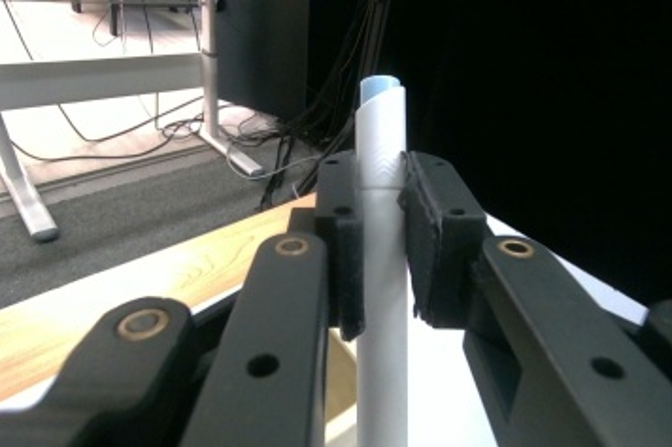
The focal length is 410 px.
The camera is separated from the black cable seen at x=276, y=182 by 166.5 centimeters.
